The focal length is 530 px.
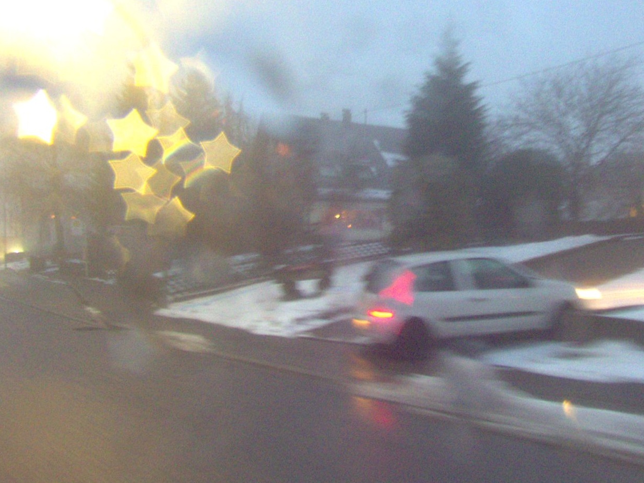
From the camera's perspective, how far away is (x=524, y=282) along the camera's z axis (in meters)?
7.34

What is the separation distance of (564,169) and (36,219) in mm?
40109

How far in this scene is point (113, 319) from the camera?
507 inches

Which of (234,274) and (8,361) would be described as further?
(234,274)

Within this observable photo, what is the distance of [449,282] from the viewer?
7.25 m

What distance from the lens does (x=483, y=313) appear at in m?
7.21

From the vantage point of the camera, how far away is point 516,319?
732cm

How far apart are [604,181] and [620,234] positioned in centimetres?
232

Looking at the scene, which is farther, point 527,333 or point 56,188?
point 56,188

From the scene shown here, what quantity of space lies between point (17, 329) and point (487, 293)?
10472mm

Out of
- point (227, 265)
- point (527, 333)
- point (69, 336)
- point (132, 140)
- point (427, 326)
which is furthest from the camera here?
point (132, 140)

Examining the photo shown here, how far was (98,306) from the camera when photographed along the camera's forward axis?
1580 centimetres

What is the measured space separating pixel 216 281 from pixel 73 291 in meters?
10.9

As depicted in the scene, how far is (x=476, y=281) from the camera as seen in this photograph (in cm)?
724

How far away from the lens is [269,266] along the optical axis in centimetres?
1548

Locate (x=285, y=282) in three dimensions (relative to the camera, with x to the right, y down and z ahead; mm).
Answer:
(-823, 951, 12632)

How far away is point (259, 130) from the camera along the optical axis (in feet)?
9.29

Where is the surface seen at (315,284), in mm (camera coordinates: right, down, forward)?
(-134, 1099, 14032)

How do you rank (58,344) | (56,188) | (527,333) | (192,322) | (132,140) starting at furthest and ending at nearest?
(56,188)
(132,140)
(192,322)
(58,344)
(527,333)

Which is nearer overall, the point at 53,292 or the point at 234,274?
the point at 234,274

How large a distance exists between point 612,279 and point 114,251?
27.1 meters

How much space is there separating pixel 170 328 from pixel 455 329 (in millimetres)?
6134

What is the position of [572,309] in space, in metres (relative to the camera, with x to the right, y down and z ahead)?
(3.70, 0.98, 7.40)
